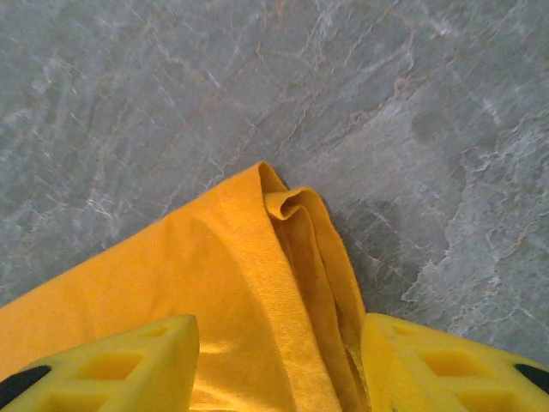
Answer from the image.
Question: Compare the depth of the point at (105, 15) and the point at (92, 365); which is closer to the camera?
A: the point at (105, 15)
B: the point at (92, 365)
Answer: B

Question: Taking 20 cm as the threshold, is the point at (274, 377) beyond it from the camera?
A: Yes
B: No
Answer: B

Question: Which is at less depth: the point at (0, 235) or the point at (296, 67)?
A: the point at (296, 67)
B: the point at (0, 235)
Answer: A

